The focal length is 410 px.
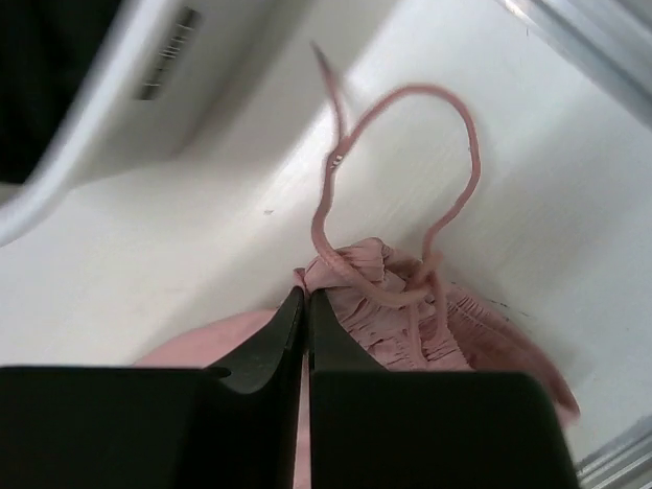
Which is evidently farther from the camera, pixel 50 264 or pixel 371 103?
pixel 50 264

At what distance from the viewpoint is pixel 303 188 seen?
282 millimetres

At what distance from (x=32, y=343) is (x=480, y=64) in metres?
0.425

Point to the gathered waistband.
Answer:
(383,297)

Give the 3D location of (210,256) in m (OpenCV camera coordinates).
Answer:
(-0.087, 0.009, 0.309)

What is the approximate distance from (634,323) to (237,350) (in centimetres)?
28.7

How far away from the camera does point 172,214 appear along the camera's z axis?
30.5cm

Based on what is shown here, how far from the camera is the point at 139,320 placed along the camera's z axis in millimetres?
337

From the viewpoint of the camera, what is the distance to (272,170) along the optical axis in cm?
28.2

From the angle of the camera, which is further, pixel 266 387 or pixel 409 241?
pixel 409 241

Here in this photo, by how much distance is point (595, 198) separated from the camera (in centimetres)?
25.0

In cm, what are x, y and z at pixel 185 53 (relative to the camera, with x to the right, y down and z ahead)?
(-6.4, -8.7, 18.7)

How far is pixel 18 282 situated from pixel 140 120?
250mm

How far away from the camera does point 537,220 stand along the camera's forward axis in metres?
0.260

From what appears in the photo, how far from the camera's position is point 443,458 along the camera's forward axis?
0.095 ft

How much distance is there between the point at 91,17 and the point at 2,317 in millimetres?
303

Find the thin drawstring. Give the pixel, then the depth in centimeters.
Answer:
(410,149), 26.2 centimeters

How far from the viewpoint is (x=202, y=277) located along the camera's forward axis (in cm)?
31.6

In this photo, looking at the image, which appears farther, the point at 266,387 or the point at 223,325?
the point at 223,325
